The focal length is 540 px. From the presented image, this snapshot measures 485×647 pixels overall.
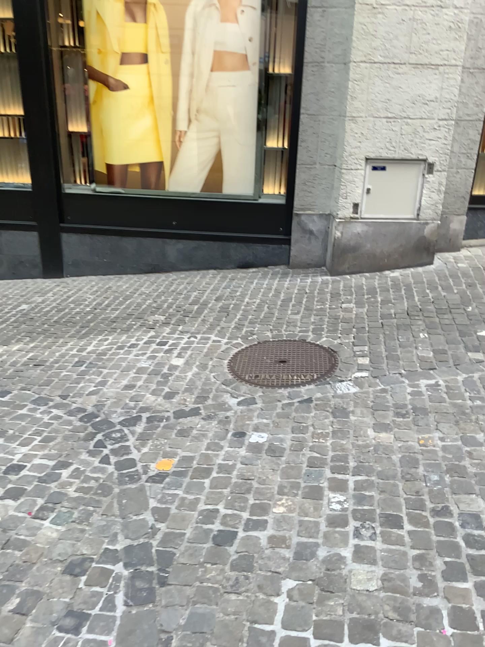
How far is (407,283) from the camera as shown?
15.0ft

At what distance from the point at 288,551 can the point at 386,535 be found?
367mm

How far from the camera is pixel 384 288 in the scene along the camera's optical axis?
4547mm

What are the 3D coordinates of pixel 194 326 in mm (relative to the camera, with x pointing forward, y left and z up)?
(4199, 368, -75)

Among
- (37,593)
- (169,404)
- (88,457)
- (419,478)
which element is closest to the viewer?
(37,593)

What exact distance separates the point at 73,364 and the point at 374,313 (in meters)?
2.24

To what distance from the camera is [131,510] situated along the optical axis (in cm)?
221

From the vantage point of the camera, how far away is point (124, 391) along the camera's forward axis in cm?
327

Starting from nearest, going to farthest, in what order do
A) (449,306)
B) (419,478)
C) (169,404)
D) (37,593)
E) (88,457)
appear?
1. (37,593)
2. (419,478)
3. (88,457)
4. (169,404)
5. (449,306)

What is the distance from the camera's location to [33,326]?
176 inches

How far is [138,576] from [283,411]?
4.11 ft

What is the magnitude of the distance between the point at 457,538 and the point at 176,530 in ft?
3.41

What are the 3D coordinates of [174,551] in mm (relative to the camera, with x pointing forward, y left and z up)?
(1985, 249, -869)

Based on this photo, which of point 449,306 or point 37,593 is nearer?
point 37,593

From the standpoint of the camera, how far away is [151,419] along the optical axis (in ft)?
9.64

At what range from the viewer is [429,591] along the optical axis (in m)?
1.72

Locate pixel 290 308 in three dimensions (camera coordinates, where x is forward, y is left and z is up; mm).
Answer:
(4387, -401, 66)

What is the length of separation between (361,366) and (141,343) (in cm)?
161

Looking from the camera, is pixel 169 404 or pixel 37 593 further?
pixel 169 404

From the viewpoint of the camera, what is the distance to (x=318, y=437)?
8.68 ft

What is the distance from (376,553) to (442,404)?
1.18 metres

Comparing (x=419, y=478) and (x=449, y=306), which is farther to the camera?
(x=449, y=306)

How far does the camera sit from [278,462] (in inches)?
97.3
